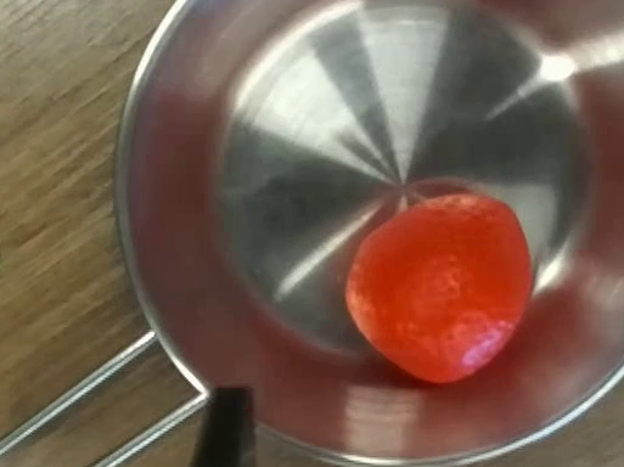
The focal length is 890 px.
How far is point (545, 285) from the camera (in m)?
0.248
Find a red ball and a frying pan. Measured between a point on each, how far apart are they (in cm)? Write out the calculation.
Red ball: at (444, 290), depth ≈ 23.3 cm
Frying pan: at (402, 101), depth ≈ 23.2 cm
Difference across the image ≈ 5.0 cm
Depth difference = 23.3 − 23.2 = 0.1 cm
Straight-line distance = √(difference across the image² + depth difference²) = √(5.0² + 0.1²) = 5.0 cm
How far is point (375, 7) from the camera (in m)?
0.223
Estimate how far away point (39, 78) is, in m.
0.230
